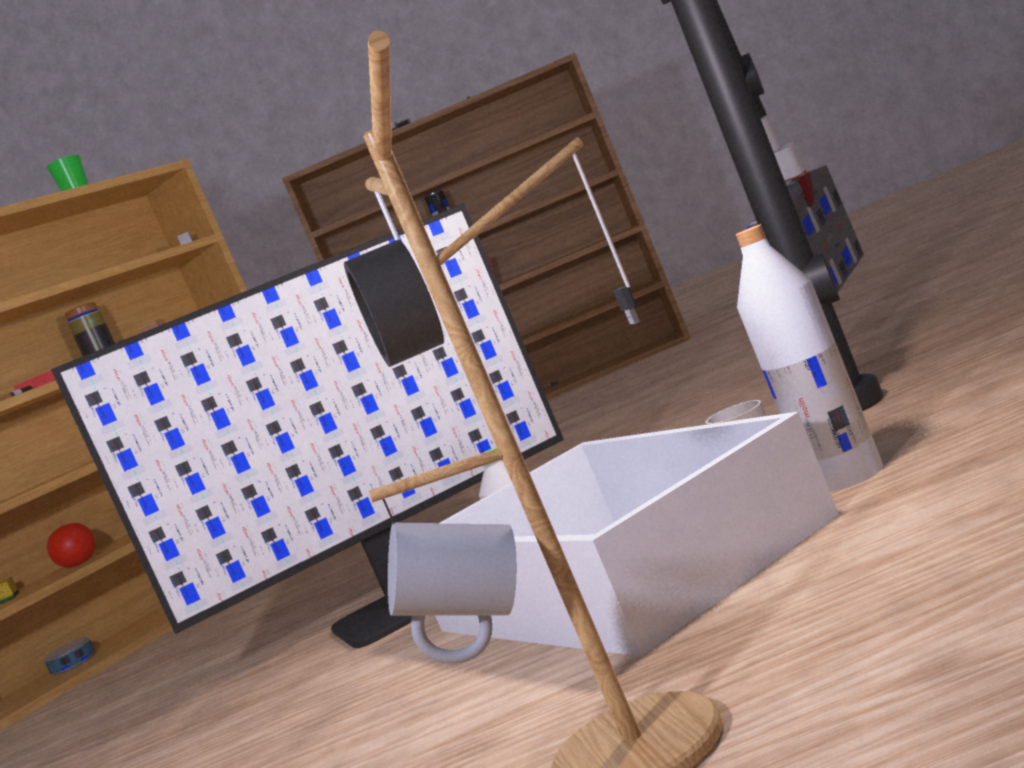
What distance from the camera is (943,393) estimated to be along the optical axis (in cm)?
152.8

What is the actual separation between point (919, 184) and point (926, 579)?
4.074 metres

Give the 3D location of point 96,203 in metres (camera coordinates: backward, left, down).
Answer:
(-2.334, 0.838, -0.364)

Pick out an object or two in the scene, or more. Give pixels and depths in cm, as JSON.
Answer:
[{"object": "USB stick", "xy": [626, 303], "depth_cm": 88.4}, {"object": "bottle", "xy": [803, 361], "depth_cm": 129.5}]

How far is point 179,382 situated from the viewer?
149.9cm

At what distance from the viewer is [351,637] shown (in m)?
1.526

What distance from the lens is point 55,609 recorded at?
2.176 meters

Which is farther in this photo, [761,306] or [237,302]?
[237,302]

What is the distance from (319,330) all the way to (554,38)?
3.438 metres

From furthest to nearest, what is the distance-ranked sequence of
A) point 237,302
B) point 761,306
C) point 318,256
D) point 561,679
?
point 318,256, point 237,302, point 761,306, point 561,679

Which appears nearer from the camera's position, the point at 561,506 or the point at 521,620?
the point at 521,620

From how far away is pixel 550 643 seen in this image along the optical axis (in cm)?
121.2

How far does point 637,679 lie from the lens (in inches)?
40.64

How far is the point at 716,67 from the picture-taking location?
158.9 cm

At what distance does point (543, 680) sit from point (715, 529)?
0.225 m

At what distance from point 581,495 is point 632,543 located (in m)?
0.446

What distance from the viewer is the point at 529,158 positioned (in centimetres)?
313.5

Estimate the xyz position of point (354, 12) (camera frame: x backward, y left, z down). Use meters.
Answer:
(-4.677, 0.637, -1.502)
